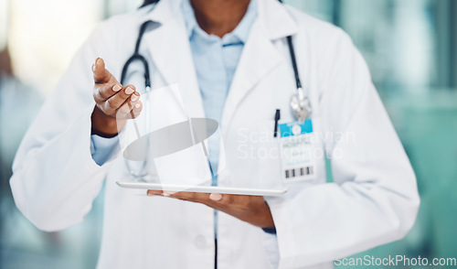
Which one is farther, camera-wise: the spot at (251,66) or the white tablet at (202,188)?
The spot at (251,66).
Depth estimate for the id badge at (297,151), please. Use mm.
1008 millimetres.
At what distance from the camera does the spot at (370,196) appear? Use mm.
1008 millimetres.
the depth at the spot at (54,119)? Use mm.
1034 millimetres.
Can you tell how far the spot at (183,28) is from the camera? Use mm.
1059 millimetres.
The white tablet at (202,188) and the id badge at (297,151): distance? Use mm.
194 millimetres.
